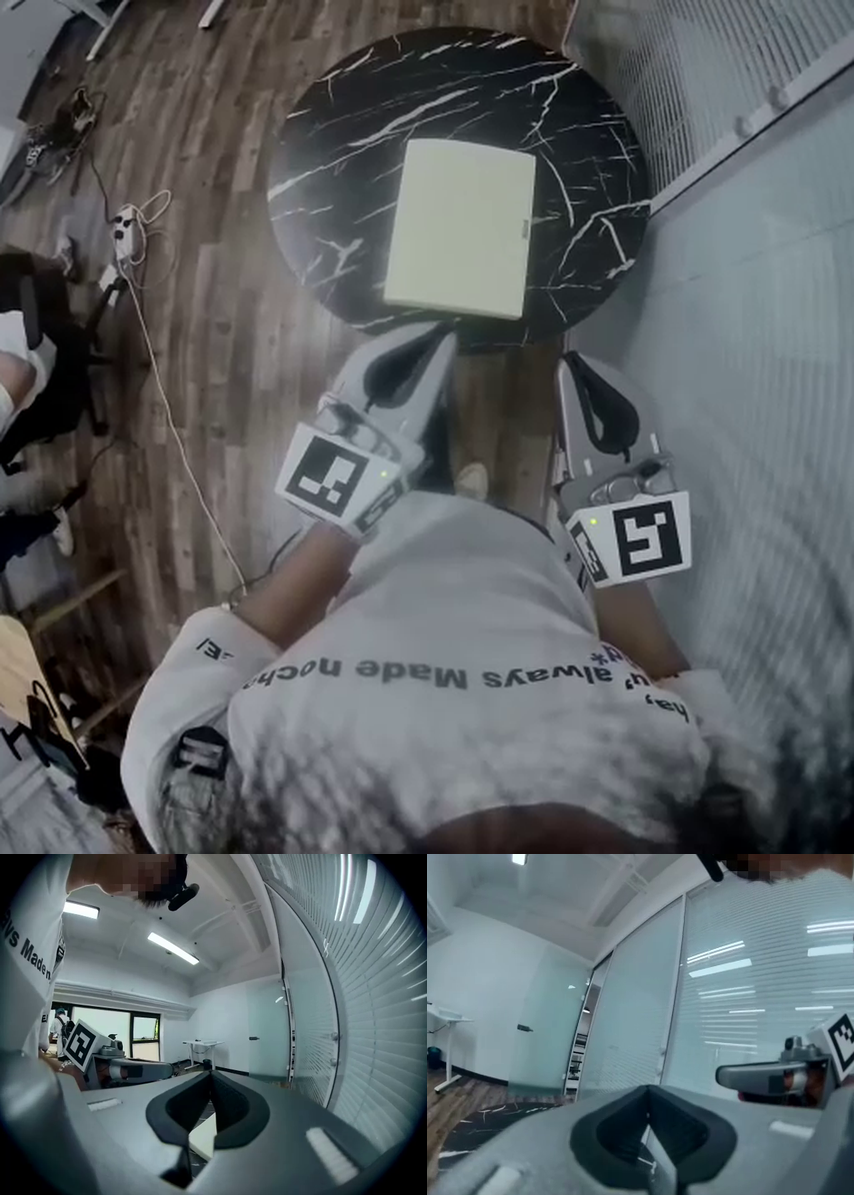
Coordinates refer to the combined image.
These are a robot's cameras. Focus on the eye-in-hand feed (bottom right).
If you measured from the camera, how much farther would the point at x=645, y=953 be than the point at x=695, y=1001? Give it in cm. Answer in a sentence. I'd say 41.9cm.
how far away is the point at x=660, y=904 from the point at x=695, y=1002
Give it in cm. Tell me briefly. Roughly 107.6cm in a straight line.
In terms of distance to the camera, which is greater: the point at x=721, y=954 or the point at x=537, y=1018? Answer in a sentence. The more distant is the point at x=537, y=1018.
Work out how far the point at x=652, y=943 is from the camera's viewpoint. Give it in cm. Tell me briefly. About 96.5cm from the camera.
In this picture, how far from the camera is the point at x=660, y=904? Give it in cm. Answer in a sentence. The point at x=660, y=904 sits about 98.4cm away.
